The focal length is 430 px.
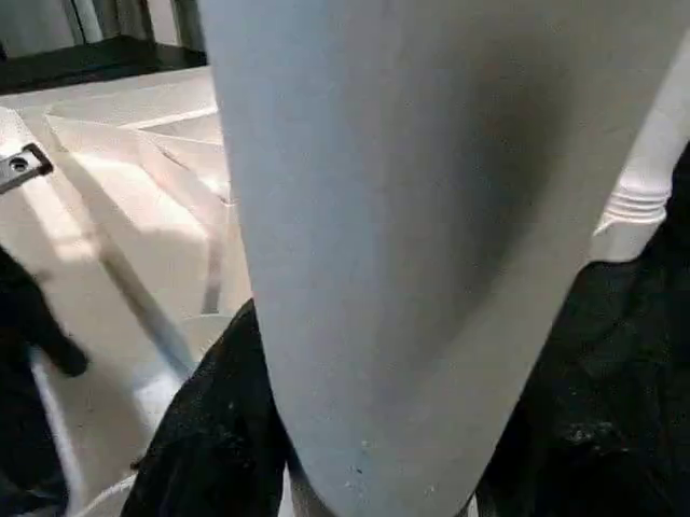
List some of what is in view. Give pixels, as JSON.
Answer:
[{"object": "leg", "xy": [411, 236]}]

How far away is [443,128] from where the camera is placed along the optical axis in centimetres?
3.8
